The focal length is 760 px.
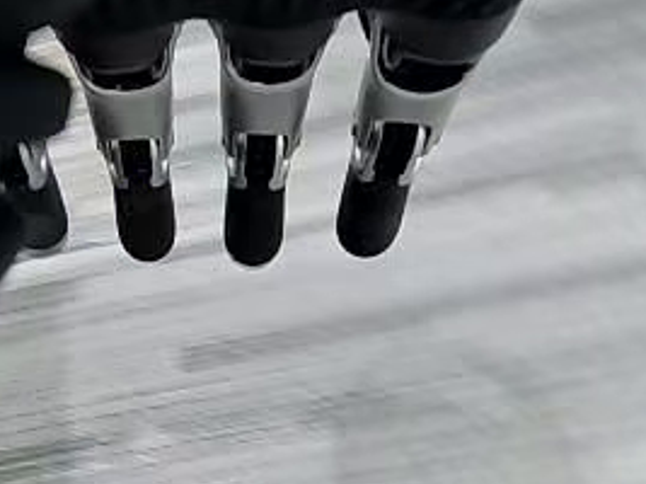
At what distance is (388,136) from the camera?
16.6 centimetres

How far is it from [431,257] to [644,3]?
1.207 feet

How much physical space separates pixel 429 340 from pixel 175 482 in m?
0.26

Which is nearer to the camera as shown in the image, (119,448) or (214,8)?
(214,8)

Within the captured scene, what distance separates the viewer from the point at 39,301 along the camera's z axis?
73.8 centimetres

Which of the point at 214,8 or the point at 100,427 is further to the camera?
the point at 100,427

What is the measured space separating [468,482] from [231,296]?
276 millimetres

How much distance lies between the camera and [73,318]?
2.376 ft

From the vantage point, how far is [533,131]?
0.82 m

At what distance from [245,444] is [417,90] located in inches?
21.20

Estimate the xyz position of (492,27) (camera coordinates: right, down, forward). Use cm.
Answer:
(2.2, -2.8, 11.9)

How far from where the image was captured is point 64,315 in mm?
727

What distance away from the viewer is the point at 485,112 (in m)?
0.84

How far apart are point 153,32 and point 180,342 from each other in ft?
1.98

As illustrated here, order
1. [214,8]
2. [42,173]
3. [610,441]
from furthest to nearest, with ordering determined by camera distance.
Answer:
[610,441], [42,173], [214,8]

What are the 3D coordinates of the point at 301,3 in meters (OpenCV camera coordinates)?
(-0.003, -0.026, 0.093)

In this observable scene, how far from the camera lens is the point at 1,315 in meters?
0.73

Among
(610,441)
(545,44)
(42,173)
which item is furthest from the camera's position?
(545,44)

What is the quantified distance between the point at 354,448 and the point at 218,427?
0.12m

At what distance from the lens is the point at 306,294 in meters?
0.73

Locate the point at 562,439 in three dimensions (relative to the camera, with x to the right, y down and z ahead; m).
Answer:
(0.195, 0.163, 0.645)

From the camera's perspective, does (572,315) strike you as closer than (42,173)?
No

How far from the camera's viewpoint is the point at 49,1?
63 millimetres
